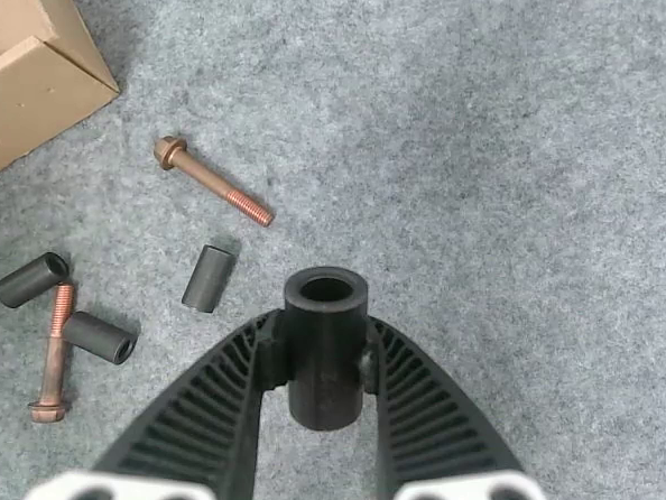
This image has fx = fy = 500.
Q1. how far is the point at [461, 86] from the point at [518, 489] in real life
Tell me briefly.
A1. 246 mm

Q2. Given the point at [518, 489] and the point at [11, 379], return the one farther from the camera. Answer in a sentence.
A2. The point at [11, 379] lies farther out.

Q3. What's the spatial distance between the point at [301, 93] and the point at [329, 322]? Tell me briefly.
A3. Straight line: 204 mm.

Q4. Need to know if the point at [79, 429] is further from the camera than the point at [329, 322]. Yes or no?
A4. Yes.

